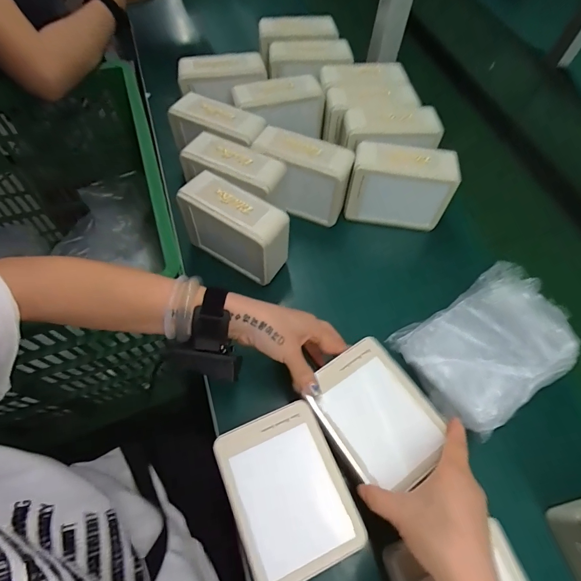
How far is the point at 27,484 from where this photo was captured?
301 millimetres

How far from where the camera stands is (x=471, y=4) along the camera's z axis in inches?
32.85

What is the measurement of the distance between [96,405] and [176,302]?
1.745 ft

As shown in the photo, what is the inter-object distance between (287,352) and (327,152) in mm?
274

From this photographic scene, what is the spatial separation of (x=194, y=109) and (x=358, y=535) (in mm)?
558

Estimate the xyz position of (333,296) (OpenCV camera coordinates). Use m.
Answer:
(0.064, 0.008, 0.539)

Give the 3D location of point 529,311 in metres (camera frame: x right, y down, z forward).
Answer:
(0.273, 0.024, 0.416)

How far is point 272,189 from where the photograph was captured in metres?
0.47

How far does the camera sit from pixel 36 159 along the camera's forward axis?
2.414 ft

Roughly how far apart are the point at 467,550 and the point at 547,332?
0.26m

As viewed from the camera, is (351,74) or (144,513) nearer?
(144,513)

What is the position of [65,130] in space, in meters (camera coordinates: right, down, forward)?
(-0.442, -0.314, 0.715)

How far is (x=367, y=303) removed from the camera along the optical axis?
0.54 m

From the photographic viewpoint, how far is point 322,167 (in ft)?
1.55

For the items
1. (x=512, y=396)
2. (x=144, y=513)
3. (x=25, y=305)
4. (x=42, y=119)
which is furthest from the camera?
(x=42, y=119)

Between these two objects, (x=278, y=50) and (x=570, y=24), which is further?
(x=570, y=24)

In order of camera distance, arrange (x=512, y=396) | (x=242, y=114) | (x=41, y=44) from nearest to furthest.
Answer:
1. (x=512, y=396)
2. (x=242, y=114)
3. (x=41, y=44)

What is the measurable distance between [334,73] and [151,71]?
28.40 inches

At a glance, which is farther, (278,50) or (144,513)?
(278,50)

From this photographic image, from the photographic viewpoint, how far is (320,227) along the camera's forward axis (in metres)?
0.55

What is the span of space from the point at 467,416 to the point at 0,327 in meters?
0.43

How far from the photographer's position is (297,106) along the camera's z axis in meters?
0.55

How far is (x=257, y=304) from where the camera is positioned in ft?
1.21
